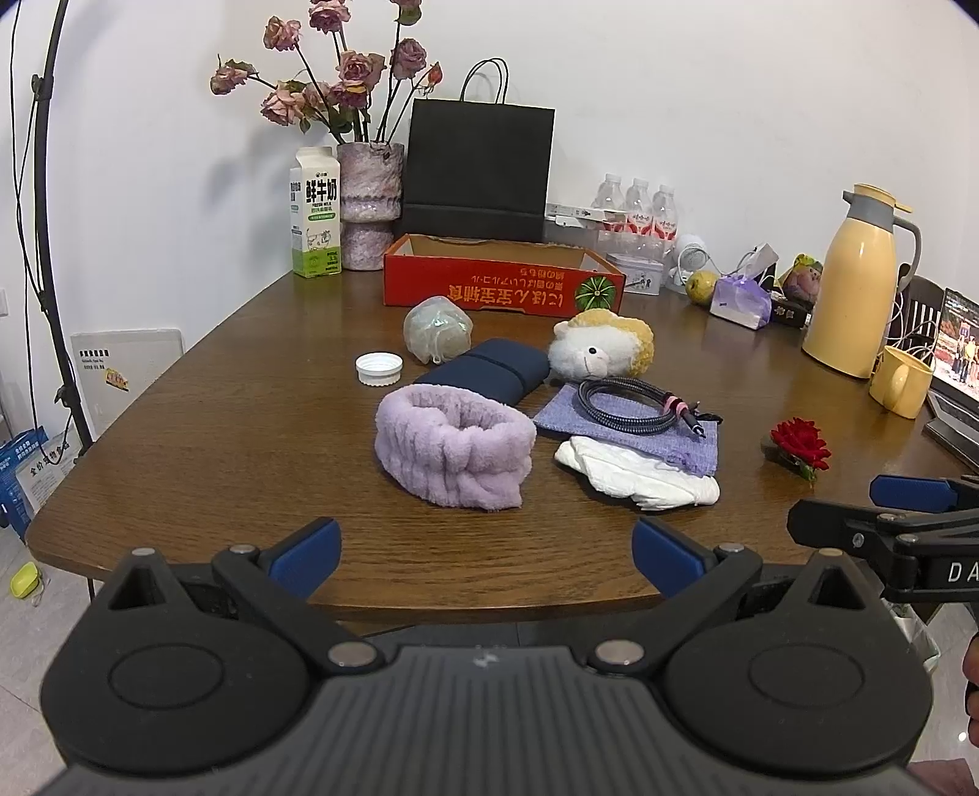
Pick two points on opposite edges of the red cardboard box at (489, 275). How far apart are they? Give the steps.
Physical size ≈ 32.7 cm
Opposite edges: (385, 268), (624, 285)
Apparent size = √((624 - 385)² + (285 - 268)²) = 240 px
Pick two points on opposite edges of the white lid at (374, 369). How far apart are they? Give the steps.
Physical size ≈ 3.9 cm
Opposite edges: (357, 369), (401, 369)
Apparent size = 401 - 357 = 44 px
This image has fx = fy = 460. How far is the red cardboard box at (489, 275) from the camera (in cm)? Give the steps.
Depth = focal length · physical size / apparent size = 460 · 32.7 / 240 = 62.7 cm
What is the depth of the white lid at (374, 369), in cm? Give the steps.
Depth = focal length · physical size / apparent size = 460 · 3.9 / 44 = 40.8 cm
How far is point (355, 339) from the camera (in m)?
0.493
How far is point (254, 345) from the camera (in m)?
0.462
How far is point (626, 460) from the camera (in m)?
0.306
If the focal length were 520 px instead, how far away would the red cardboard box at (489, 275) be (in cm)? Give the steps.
Depth = focal length · physical size / apparent size = 520 · 32.7 / 240 = 70.8 cm
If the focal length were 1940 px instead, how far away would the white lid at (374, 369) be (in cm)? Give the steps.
Depth = focal length · physical size / apparent size = 1940 · 3.9 / 44 = 172.0 cm
